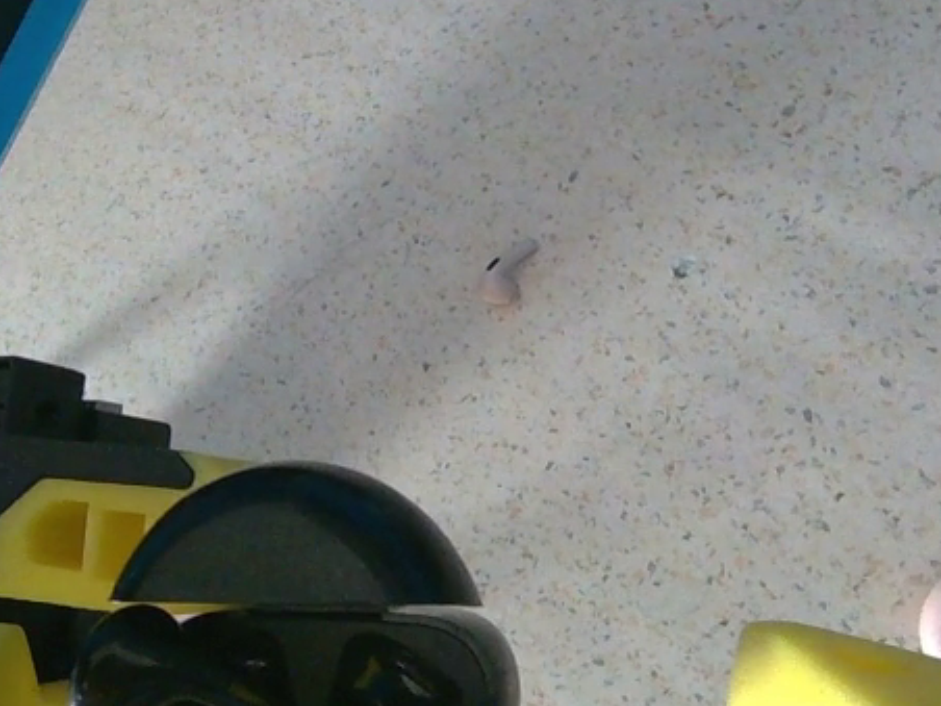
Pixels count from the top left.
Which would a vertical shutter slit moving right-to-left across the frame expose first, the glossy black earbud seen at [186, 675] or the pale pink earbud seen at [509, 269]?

The pale pink earbud.

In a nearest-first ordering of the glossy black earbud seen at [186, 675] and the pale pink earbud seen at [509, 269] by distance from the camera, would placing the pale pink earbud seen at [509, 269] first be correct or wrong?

Wrong.

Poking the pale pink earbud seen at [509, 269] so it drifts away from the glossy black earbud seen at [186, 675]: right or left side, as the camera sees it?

Left.

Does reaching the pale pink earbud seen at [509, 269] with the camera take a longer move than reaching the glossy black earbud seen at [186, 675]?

Yes.

